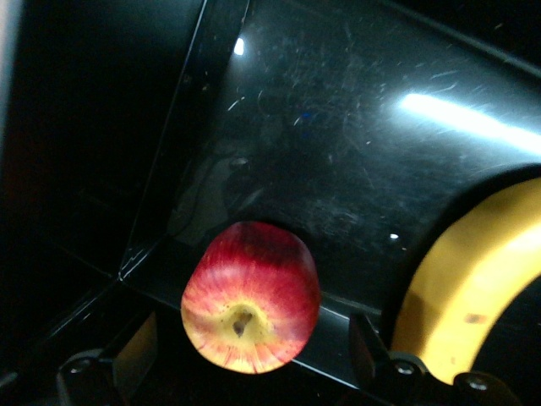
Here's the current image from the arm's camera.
the small red apple - width - 6.1 cm
